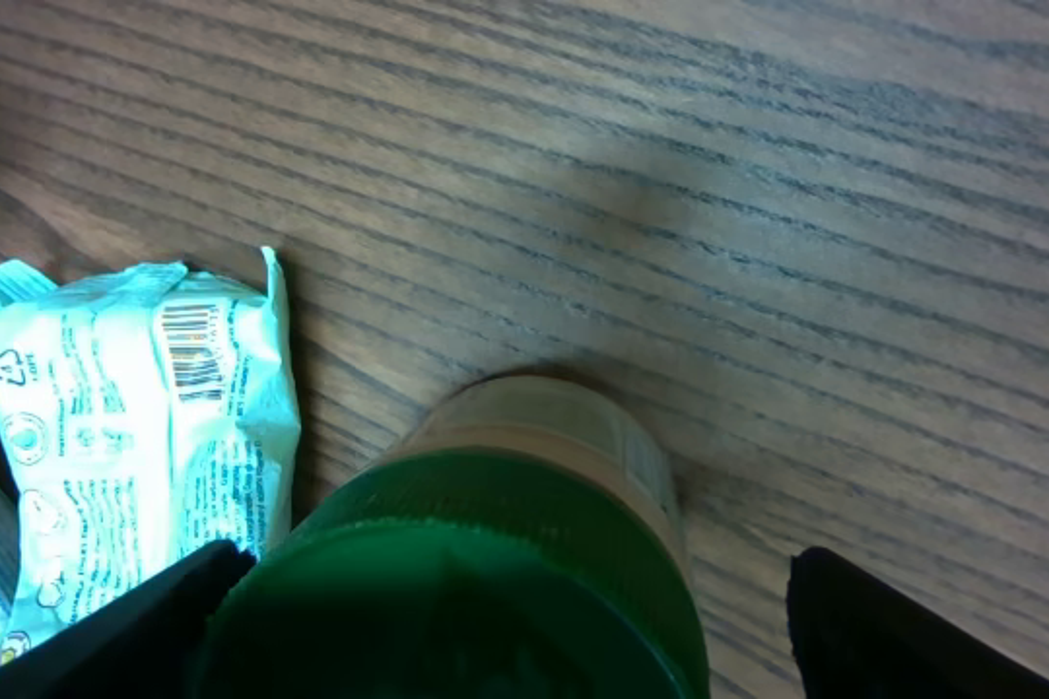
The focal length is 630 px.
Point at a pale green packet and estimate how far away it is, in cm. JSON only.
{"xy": [135, 360], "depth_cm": 14.2}
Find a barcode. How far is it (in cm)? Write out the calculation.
Location: (189, 321)
Edge pixels: (189, 306), (196, 399)
Apparent span = √((196 - 189)² + (399 - 306)²) = 93 px
Actual span ≈ 2.1 cm
Depth = focal length × actual span / apparent span = 630 × 2.1 / 93 = 14.2 cm
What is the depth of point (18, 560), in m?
0.166
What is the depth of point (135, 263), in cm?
16.1
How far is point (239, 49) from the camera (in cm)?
15.0
